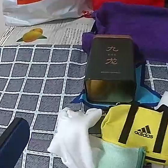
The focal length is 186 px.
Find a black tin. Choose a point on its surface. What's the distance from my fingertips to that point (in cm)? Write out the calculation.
Where the fingertips would meet: pixel (107, 114), depth ≈ 13.1 cm
Black tin: pixel (111, 68), depth ≈ 29.0 cm
Forward = object depth - fingertip depth = 29.0 - 13.1 = 15.9 cm
Right of the fingertips ≈ 0.6 cm
Down from the fingertips ≈ -3.2 cm
Total distance = √(forward² + right² + down²) = √(15.9² + 0.6² + (-3.2)²) = 16.2 cm
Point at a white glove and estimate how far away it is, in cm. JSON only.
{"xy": [71, 137], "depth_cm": 21.2}
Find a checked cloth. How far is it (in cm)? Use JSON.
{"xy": [26, 74], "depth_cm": 36.1}
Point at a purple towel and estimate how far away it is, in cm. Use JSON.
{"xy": [156, 34], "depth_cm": 46.5}
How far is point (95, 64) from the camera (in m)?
0.298
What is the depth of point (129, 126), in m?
0.242
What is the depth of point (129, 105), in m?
0.262
